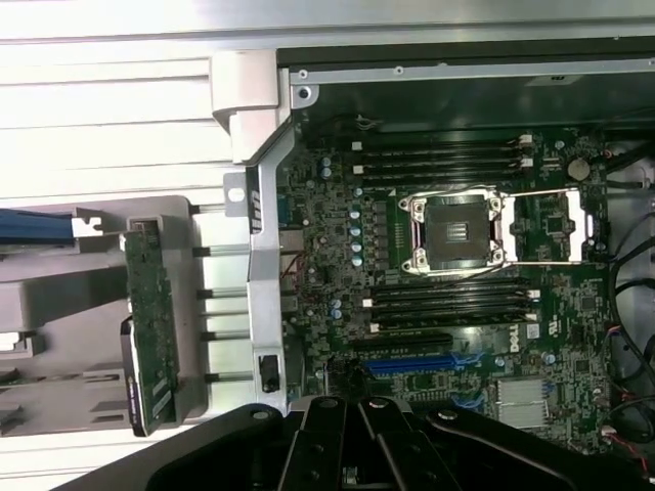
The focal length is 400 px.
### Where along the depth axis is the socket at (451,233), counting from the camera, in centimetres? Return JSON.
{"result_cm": 36.0}

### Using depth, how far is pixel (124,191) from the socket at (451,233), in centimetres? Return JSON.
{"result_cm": 30.3}

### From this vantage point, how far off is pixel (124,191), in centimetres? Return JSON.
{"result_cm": 37.3}

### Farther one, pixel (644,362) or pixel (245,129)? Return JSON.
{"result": "pixel (644,362)"}

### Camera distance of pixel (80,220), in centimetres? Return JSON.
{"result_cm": 24.8}

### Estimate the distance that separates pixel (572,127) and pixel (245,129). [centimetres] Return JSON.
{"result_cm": 31.1}

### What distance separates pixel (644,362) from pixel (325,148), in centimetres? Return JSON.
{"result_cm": 33.9}

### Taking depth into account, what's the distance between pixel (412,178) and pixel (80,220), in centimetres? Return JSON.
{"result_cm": 25.9}

